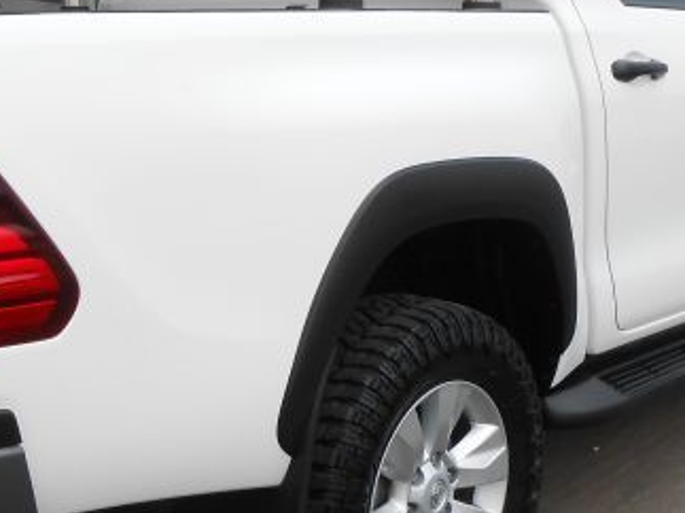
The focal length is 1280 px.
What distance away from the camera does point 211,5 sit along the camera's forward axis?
3.62 metres

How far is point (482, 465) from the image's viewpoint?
9.12 feet

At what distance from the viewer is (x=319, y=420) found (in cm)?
242

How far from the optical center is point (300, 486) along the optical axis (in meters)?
2.34

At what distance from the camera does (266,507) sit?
2.34m

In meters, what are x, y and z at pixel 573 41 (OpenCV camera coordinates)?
(0.53, -0.50, 2.99)

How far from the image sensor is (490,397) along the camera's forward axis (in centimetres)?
279

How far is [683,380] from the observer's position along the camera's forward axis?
133 inches

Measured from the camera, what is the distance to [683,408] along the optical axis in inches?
177

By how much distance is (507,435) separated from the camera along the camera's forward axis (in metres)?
2.84

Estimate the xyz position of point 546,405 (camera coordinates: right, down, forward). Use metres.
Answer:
(0.47, 0.35, 3.08)
